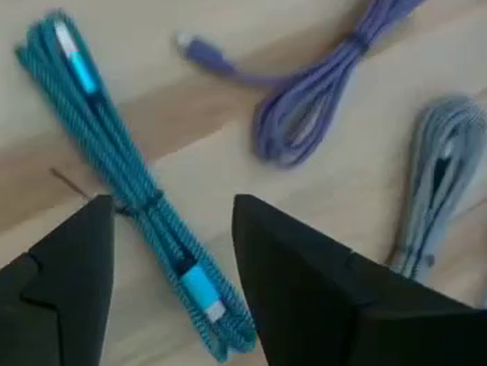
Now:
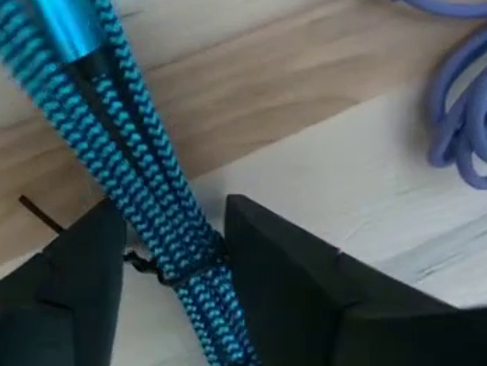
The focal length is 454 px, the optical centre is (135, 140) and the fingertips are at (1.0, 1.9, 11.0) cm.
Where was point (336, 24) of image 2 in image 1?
[201, 89]
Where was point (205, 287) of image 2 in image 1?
[156, 214]
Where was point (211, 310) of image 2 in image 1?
[161, 228]
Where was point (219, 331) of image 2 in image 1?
[168, 241]
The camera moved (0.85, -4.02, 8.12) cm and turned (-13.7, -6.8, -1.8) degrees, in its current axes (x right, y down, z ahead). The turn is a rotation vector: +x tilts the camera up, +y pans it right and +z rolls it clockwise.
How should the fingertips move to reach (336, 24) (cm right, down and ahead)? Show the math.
In image 1: (201, 89)
Lens distortion: small
Corrected for the turn = (201, 89) rotated by (13.7, 6.8, 1.8) degrees = (267, -26)
Shift in x = 267 - 336 = -69 px
Pixels from centre = 267 - 135 = 132 px
Depth = (focal length × move right - pixels from centre × move ahead) / shift = (454 × 0.85 - 132 × 8.12) / (-69) = (385.9 - 1071.84) / (-69) = -685.94 / (-69) = 9.9 cm
Right of the camera = (x - centre x) × depth / focal length = (336 - 135) × 9.9 / 454 = 4.4 cm
Down from the camera = (y - centre y) × depth / focal length = (24 - 140) × 9.9 / 454 = -2.5 cm
Offset = (right, down, depth) - fingertips = (4.4, -2.5, 9.9) - (1.0, 1.9, 11.0) = (3.4, -4.4, -1.1) cm
Between the fingers? no
